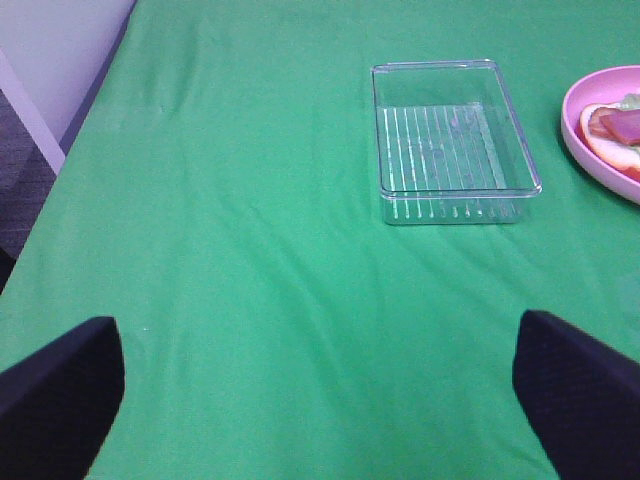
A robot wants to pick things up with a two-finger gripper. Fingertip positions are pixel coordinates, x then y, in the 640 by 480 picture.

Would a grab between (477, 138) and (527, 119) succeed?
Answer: Yes

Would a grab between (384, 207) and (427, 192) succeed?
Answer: No

